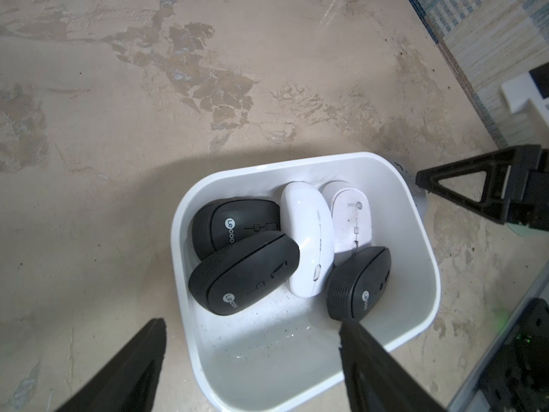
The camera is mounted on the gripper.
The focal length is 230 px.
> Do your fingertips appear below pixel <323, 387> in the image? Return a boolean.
false
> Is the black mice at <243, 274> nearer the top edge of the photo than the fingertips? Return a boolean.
true
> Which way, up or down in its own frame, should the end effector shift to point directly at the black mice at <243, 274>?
down
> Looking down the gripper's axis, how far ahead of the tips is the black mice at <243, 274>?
0.069 m
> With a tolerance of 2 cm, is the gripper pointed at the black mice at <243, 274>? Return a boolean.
false
